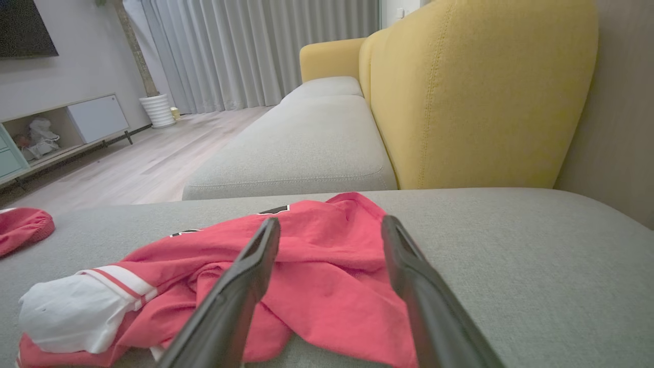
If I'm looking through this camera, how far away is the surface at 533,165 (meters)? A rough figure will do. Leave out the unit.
0.49
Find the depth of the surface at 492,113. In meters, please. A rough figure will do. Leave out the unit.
0.44
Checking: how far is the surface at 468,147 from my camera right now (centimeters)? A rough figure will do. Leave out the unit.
48
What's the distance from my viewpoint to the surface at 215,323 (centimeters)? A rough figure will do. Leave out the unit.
6
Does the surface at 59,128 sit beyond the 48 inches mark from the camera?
Yep
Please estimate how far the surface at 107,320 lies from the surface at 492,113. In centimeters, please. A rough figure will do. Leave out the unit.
59
